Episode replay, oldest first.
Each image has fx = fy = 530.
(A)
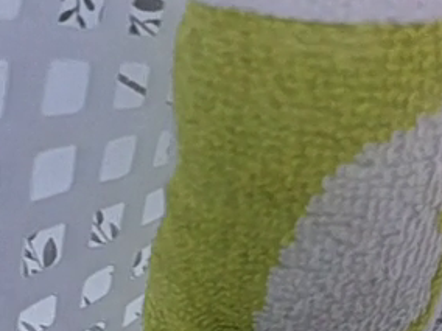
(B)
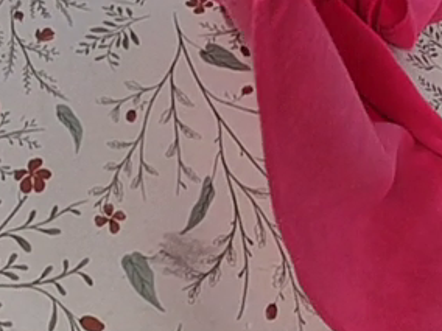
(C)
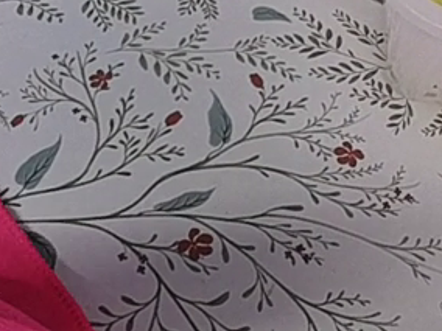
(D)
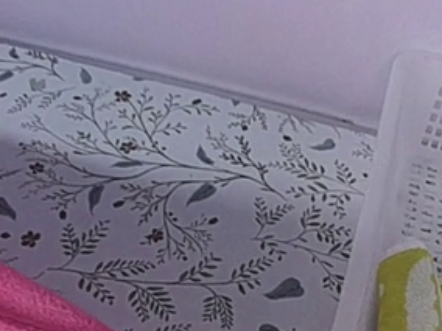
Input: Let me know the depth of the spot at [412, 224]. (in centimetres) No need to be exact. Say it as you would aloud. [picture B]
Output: Twenty-eight centimetres
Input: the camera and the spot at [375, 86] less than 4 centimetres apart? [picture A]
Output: No
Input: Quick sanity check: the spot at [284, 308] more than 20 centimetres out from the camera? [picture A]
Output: No
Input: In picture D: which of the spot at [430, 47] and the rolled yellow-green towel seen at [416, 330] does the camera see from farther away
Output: The spot at [430, 47]
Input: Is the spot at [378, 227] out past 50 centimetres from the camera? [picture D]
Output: No
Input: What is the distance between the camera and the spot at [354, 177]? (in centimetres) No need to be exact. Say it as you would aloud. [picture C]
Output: Twenty-six centimetres
